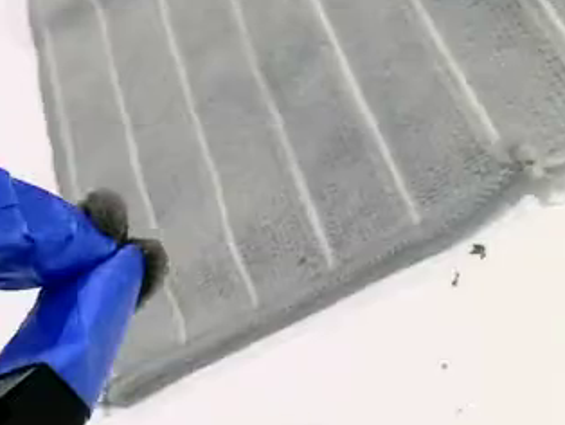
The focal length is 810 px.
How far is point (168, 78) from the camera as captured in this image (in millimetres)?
233

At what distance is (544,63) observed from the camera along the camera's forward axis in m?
0.171

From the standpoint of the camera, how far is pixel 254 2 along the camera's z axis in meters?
0.219

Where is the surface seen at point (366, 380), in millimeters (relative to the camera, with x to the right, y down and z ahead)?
(18, 37, 187)

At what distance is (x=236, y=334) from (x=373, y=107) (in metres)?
0.065

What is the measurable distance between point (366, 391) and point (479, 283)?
3.5cm

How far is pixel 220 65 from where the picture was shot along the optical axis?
22.2 centimetres

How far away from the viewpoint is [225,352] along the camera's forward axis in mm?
206

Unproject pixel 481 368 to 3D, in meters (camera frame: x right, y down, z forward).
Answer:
(0.040, 0.031, 0.173)

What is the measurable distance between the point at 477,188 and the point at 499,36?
33mm

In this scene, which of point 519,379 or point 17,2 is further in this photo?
point 17,2

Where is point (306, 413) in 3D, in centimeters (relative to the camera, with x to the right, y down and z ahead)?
(0.5, 4.7, 19.5)

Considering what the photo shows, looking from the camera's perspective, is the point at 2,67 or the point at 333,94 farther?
the point at 2,67

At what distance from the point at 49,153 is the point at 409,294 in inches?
5.07

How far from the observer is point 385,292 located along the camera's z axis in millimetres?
187

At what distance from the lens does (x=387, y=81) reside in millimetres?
191

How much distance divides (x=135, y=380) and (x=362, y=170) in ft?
0.279

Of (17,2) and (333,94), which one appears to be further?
(17,2)

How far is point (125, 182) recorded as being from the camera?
0.233 metres

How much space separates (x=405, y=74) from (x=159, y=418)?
0.358 ft

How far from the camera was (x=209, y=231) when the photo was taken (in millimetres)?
213
